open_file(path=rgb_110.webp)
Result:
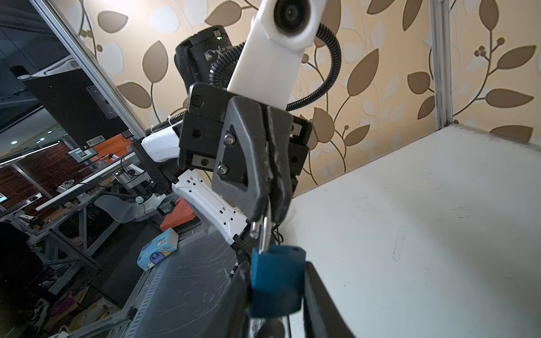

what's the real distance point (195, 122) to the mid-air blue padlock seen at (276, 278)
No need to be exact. Approx. 4 inches.
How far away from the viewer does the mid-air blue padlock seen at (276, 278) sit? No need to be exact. Approx. 3 inches.
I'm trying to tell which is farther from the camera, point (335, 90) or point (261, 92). Point (335, 90).
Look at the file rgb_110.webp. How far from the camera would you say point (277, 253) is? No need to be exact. Approx. 3 inches.
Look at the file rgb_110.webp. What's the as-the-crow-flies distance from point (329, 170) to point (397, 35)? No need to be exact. Approx. 19 inches.
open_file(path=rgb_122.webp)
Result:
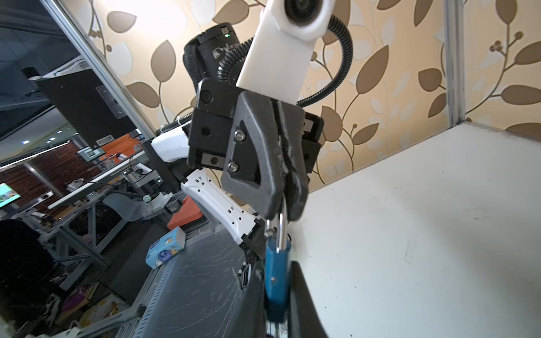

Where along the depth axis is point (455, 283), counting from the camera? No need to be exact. Approx. 13 inches.
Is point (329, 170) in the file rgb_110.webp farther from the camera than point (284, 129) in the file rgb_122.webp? Yes.
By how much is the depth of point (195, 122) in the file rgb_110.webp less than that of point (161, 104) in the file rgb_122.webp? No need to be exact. 20 inches.
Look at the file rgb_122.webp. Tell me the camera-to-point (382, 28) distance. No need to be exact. Approx. 23 inches.
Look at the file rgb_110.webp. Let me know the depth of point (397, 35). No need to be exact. Approx. 24 inches.
